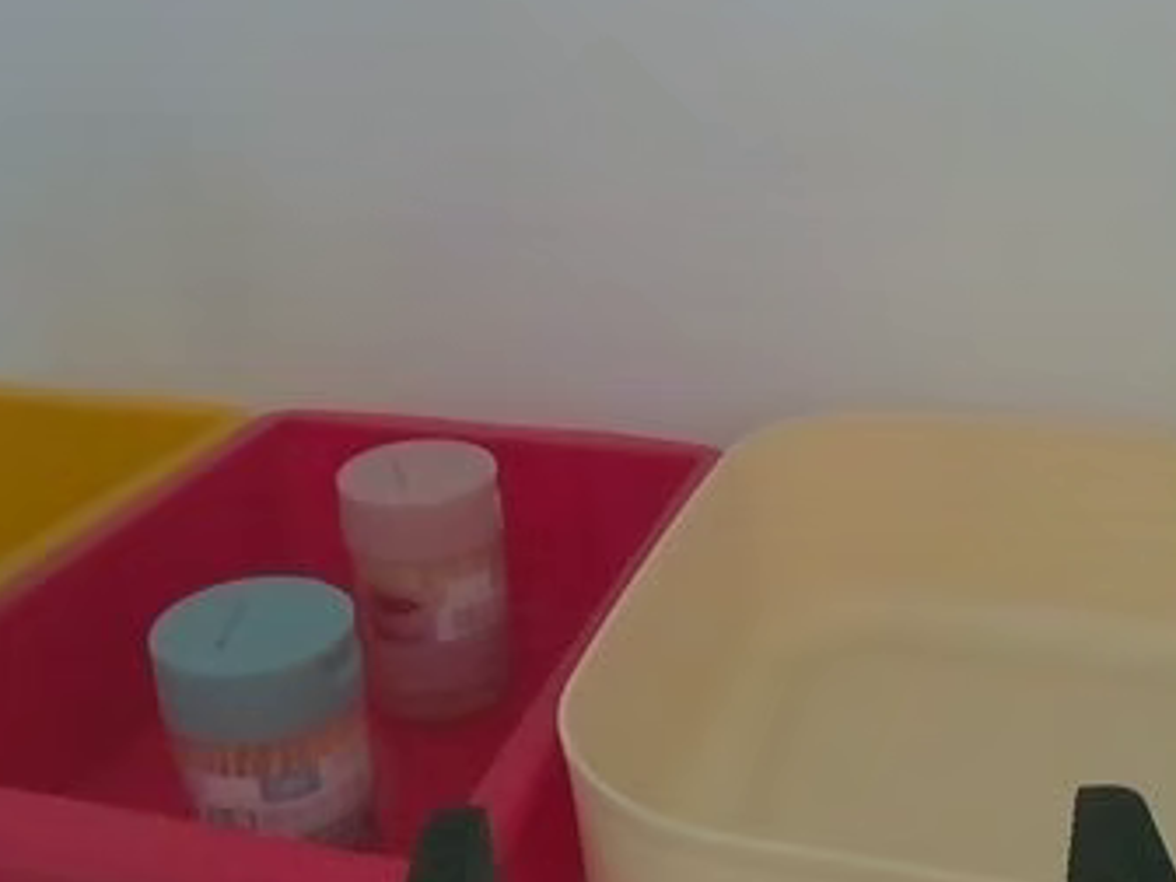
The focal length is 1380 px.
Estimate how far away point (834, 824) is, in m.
0.38
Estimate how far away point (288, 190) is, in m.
0.52
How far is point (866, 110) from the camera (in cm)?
44.7
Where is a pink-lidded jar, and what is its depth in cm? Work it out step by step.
Position in the image: (425, 530)
Opposite edges: (411, 444), (453, 717)
Apparent size = sqrt((453 - 411)^2 + (717 - 444)^2) = 276 px
Actual size: about 8.4 cm
Distance = focal length * actual size / apparent size = 1380 * 8.4 / 276 = 42.0 cm
